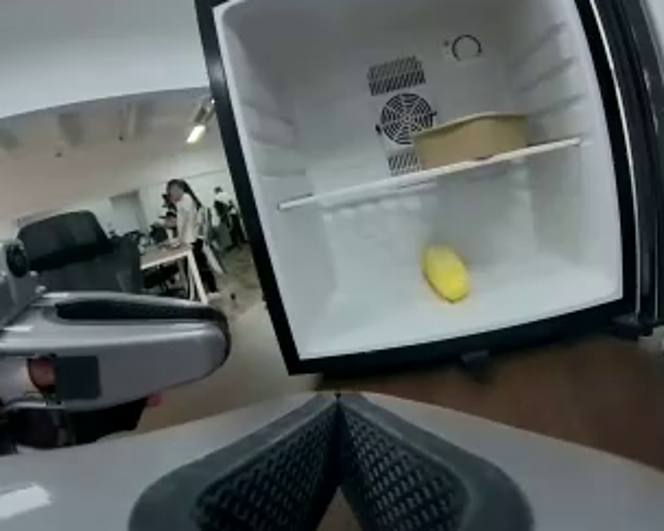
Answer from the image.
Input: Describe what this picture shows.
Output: A gripper faces an open fridge with a yellow object at the bottom and a tan container on its shelf, while people stand in an office-like room in the background.
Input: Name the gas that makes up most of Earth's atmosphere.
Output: Nitrogen
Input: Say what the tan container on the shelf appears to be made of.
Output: Cardboard or paper
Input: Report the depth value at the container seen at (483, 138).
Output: About 321 millimetres from the camera.
